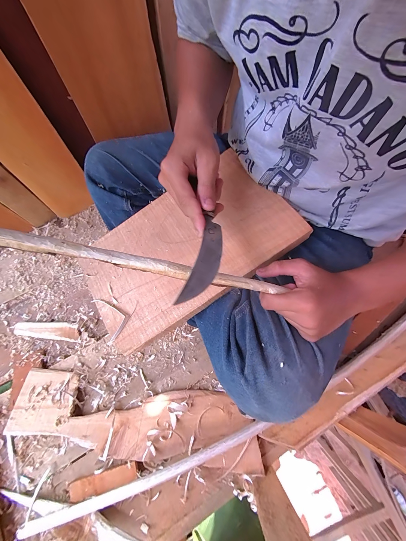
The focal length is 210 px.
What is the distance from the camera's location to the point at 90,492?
36.9 centimetres

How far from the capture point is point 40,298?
1.624 feet

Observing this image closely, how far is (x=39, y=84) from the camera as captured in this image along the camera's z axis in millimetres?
349

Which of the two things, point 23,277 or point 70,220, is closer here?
point 23,277

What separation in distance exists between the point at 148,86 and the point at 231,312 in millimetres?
453

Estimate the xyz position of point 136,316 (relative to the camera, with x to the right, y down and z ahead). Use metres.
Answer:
(-0.097, 0.068, 0.312)

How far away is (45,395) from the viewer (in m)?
0.409

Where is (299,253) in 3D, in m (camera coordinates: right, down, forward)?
(0.145, -0.026, 0.321)

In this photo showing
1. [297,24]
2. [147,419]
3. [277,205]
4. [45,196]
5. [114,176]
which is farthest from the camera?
[45,196]

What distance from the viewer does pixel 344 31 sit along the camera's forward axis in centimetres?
15.3

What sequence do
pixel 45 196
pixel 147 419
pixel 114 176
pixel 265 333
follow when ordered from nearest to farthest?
pixel 265 333 → pixel 114 176 → pixel 147 419 → pixel 45 196

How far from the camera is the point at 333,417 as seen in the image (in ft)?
1.270

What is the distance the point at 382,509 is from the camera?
111.9cm

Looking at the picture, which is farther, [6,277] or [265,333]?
[6,277]

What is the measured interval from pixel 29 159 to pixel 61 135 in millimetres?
76

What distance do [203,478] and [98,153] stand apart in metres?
0.609

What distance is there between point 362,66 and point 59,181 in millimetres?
536

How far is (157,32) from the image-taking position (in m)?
0.360

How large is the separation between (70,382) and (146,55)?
61.9cm

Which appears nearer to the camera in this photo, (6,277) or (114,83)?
(114,83)

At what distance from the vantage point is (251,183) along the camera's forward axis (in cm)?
33.7

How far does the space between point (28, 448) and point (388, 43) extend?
0.707m

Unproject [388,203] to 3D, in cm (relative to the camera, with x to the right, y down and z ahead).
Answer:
(24.4, -8.8, 28.0)
